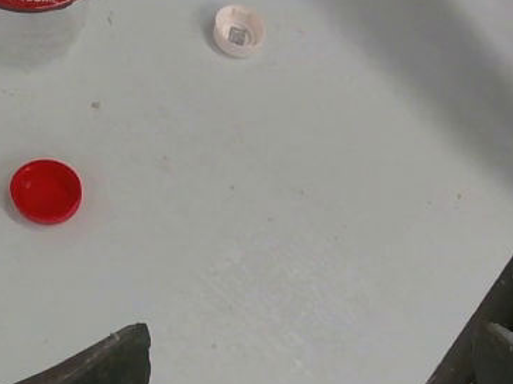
Which edge of the image, right or left, should be trimmed inward to remove the smooth red cap at [45, 189] while keeping the white cap at [238, 31]?
Answer:
left
Suppose the gripper picks items starting from the bottom of the frame and working up. Which of the white cap at [238, 31] or the smooth red cap at [45, 189] does it pick first?
Answer:
the smooth red cap
If this camera image were flipped horizontally twice, which side of the smooth red cap at [45, 189] would the white cap at [238, 31] be on: right or left?
Answer:
right
